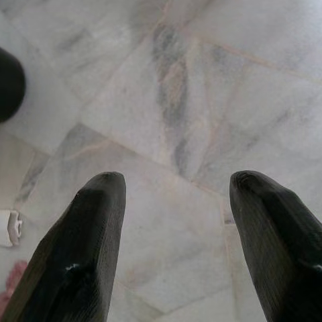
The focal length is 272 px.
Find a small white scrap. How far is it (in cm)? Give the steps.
Pixel: (7, 227)
Endpoints: (4, 247), (8, 210)
Apparent span = sqrt((8 - 4)**2 + (247 - 210)**2) = 37 px
Real span ~ 10.9 cm
Distance = focal length * real span / apparent span = 272 * 10.9 / 37 = 80.1 cm
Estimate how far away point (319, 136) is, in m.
0.577
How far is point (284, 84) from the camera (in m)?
0.603
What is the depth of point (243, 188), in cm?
8.6
